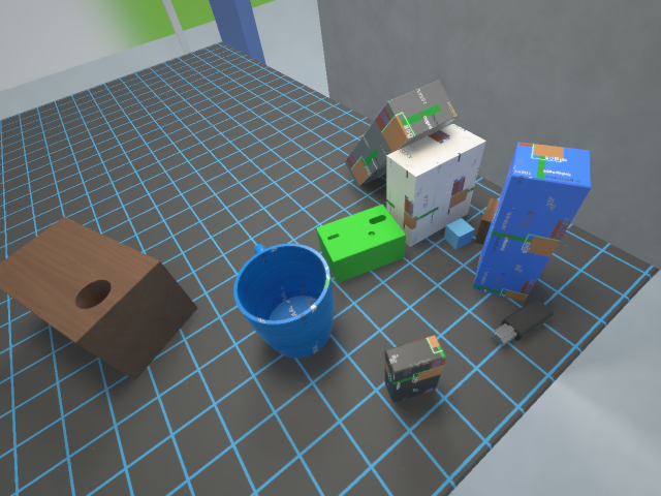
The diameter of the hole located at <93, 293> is 27 millimeters.
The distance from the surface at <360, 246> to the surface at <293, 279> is 71 millimeters.
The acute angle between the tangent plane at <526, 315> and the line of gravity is 90 deg.
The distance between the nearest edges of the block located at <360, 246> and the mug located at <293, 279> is 23 millimeters.
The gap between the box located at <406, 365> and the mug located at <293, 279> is 53 millimeters.
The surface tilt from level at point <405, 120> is 39 deg.
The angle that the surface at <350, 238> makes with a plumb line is 90 deg.
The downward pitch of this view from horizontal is 49 deg.
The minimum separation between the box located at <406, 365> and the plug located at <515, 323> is 62 millimeters.
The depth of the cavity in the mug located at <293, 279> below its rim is 67 millimeters.
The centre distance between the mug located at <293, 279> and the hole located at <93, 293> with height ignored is 152 millimeters.
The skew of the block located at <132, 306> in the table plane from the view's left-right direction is 29 deg.
